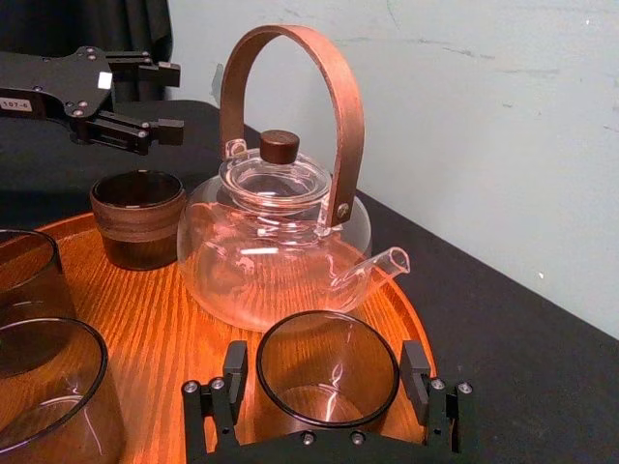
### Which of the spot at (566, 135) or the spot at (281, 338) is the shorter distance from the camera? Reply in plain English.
The spot at (281, 338) is in front.

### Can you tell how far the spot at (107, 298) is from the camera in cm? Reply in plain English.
Somewhere near 28.4 centimetres.

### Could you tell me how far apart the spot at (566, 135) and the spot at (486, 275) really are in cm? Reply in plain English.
Around 13.9 centimetres.

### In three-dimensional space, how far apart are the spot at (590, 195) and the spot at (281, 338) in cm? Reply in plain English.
They're about 27.9 centimetres apart.

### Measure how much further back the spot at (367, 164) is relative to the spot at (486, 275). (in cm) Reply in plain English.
Estimated 12.2 centimetres.

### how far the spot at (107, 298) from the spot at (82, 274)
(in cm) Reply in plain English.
It's about 4.0 centimetres.

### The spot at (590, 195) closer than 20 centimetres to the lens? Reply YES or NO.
NO.

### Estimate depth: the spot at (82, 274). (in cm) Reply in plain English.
It's roughly 30.3 centimetres from the lens.

